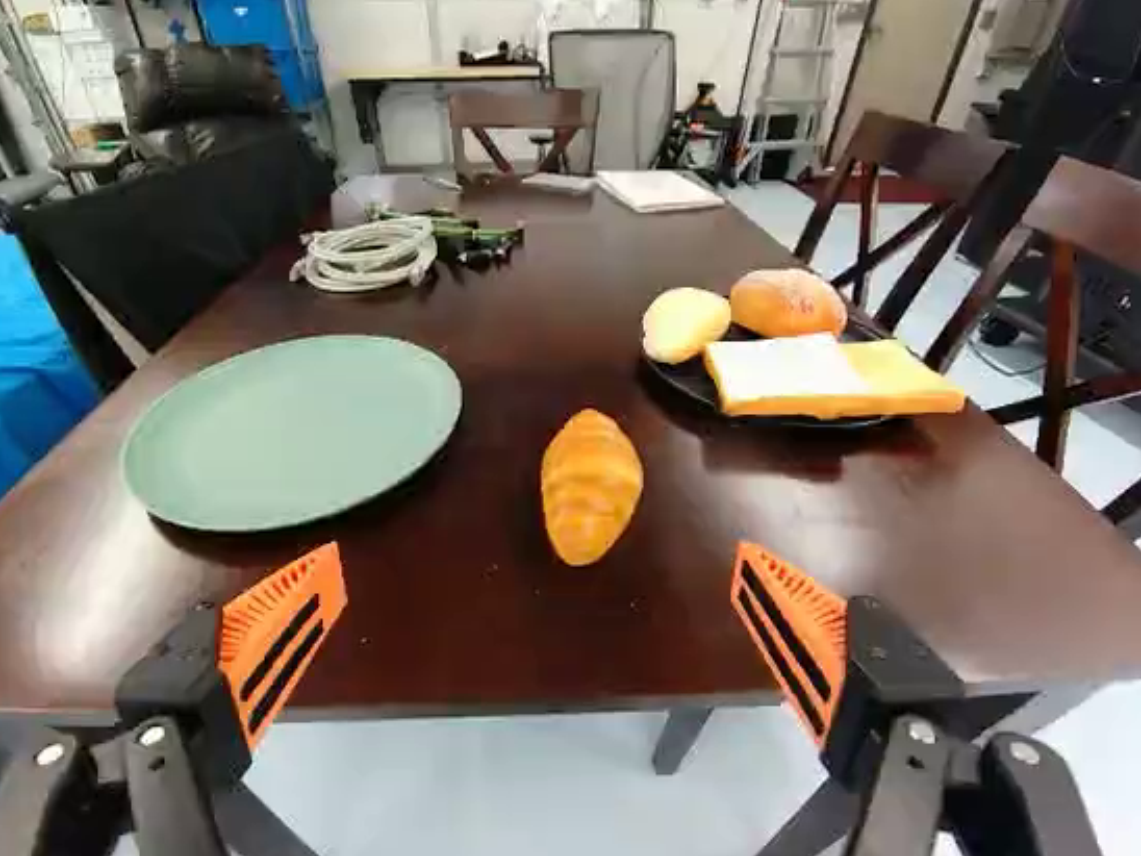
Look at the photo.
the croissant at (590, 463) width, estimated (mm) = 65
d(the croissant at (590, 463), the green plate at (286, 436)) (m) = 0.250
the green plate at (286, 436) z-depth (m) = 0.400
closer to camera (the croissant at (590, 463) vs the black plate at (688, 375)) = croissant
